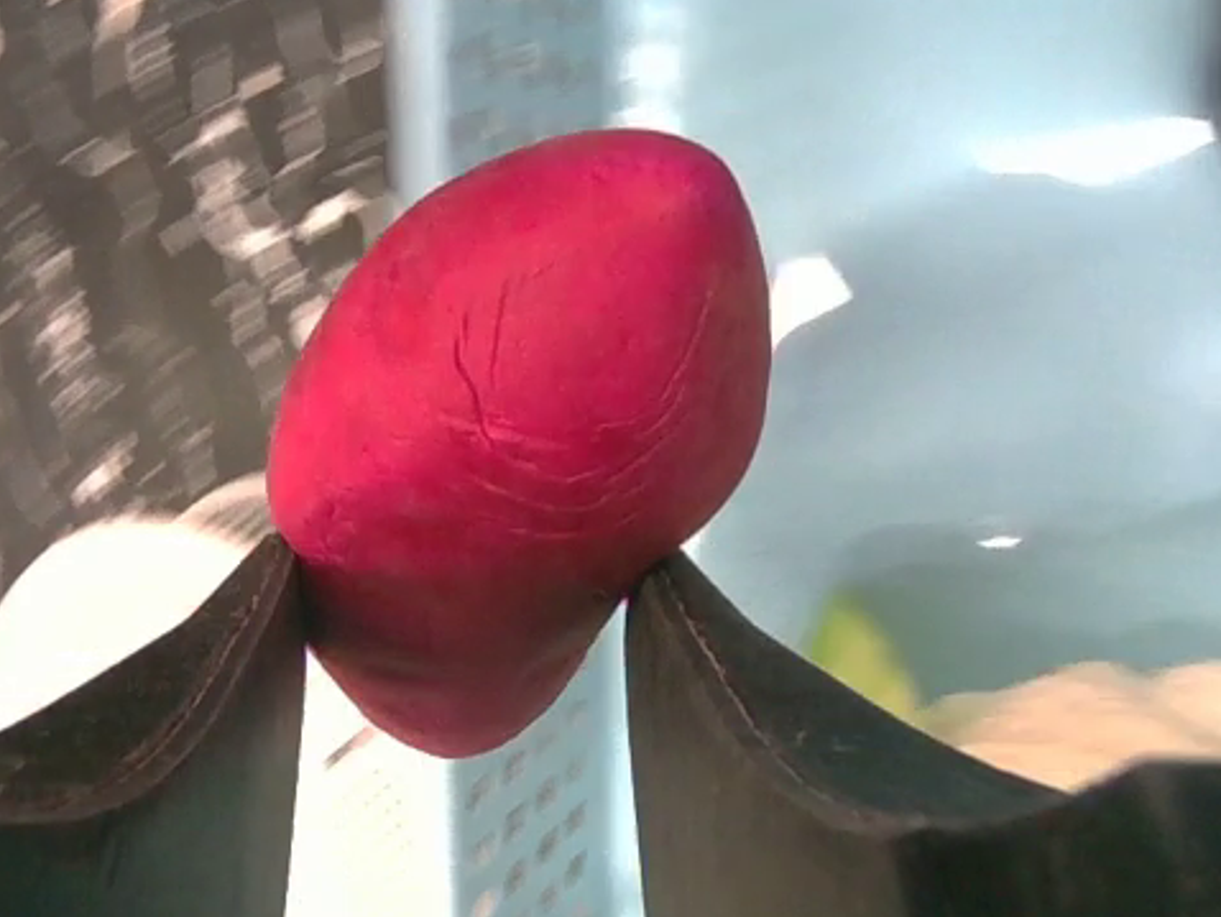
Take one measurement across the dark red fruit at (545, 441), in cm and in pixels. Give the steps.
Physical span ≈ 4.5 cm
Endpoints: (351, 272), (673, 552)
Span in the image = sqrt((673 - 351)^2 + (552 - 272)^2) = 427 px
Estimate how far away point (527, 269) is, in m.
0.104
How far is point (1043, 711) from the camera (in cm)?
19.5
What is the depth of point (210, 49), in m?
0.352
